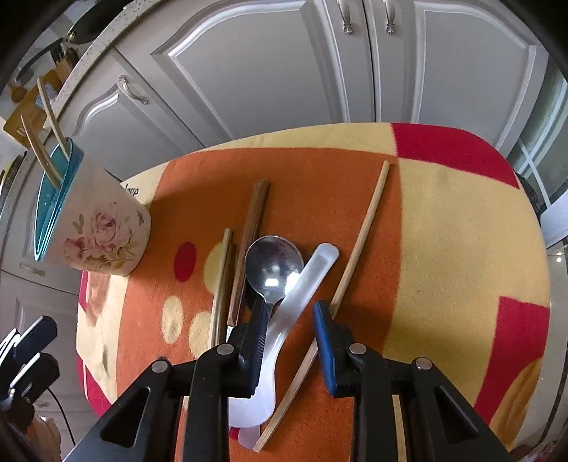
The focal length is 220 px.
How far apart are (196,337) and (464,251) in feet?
0.685

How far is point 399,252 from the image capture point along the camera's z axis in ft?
0.421

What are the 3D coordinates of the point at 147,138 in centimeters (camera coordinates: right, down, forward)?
(-38.9, -31.9, 46.1)

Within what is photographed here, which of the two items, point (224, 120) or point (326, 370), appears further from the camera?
point (224, 120)

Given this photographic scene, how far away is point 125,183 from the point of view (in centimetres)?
27.4

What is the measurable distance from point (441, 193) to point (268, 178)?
0.140 meters

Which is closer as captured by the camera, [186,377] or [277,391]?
[186,377]

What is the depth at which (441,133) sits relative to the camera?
13.9cm

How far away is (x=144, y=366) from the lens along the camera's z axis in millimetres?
162

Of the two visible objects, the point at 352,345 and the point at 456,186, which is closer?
the point at 352,345

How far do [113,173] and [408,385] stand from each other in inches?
37.56

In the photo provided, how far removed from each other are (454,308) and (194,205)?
0.230 metres

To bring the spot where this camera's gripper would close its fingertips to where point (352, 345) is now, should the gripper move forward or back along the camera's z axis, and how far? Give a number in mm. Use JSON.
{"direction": "back", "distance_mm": 50}

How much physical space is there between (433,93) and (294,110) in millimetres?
308

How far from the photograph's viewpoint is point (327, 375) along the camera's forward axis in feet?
0.241

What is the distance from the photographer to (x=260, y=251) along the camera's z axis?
0.448 ft

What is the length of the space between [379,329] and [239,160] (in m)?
0.185

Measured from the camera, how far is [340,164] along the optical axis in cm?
15.9

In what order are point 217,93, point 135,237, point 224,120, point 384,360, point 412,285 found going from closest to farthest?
point 384,360 → point 412,285 → point 135,237 → point 217,93 → point 224,120

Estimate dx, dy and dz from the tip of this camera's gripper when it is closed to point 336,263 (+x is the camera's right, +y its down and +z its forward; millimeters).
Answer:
(31, -29, 10)

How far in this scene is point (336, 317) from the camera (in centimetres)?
12.9

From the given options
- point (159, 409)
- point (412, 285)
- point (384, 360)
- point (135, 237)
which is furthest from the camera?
point (135, 237)

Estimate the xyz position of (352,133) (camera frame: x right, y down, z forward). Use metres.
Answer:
(0.058, -0.103, 0.165)

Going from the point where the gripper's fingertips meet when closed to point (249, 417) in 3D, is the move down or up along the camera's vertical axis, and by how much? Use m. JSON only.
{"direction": "down", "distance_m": 0.074}

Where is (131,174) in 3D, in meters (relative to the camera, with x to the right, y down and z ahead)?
(-0.571, -0.286, 0.622)

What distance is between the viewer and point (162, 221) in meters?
0.205

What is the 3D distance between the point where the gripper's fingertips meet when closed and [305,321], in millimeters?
15
